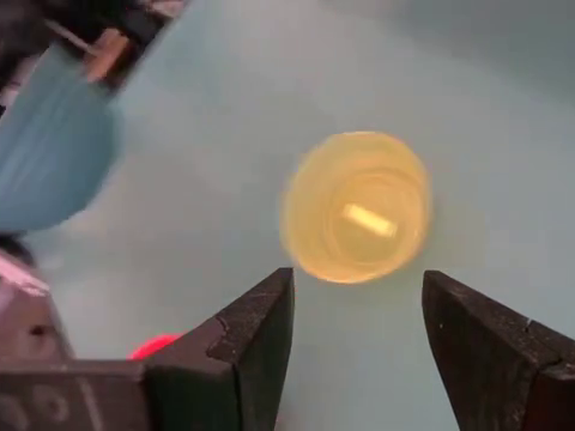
What's the depth of the surface at (417, 236) in this frame (centimeters)?
=> From the lens, the surface at (417, 236) is about 29.0 centimetres away.
What's the depth of the surface at (217, 132) in this frame (centimeters)?
=> From the lens, the surface at (217, 132) is about 48.3 centimetres away.
What's the depth of the surface at (162, 392) in this frame (centimeters)?
=> From the lens, the surface at (162, 392) is about 3.9 centimetres away.
What's the depth of the surface at (474, 218) in this frame (centimeters)?
=> From the lens, the surface at (474, 218) is about 28.7 centimetres away.
